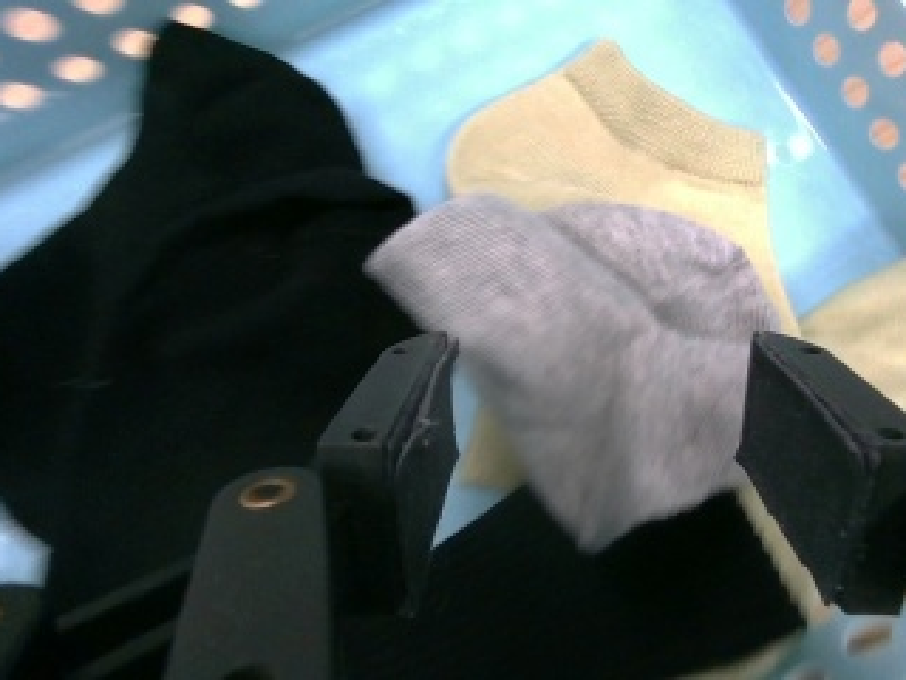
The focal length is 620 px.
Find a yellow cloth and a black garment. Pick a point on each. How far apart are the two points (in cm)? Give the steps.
Yellow cloth: at (876, 327), depth ≈ 17.7 cm
Black garment: at (159, 352), depth ≈ 14.5 cm
Offset in the image plane ≈ 18.8 cm
Depth offset = 17.7 - 14.5 = 3.2 cm
Total distance = sqrt(offset in the image plane^2 + depth offset^2) = sqrt(18.8^2 + 3.2^2) = 19.1 cm
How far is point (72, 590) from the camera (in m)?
0.135
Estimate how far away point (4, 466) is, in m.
0.134
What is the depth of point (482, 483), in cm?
16.5
